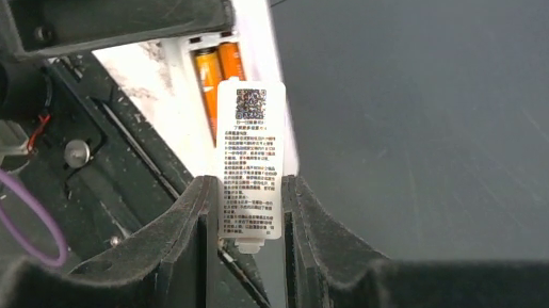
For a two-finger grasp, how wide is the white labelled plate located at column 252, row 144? 23 millimetres
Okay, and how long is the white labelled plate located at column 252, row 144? 62 millimetres
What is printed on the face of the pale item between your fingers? A square code and rows of dark characters
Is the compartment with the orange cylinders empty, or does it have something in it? It has orange cylinders in it.
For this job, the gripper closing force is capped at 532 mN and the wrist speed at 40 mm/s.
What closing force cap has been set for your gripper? 532 mN
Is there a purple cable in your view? Yes, at the left edge
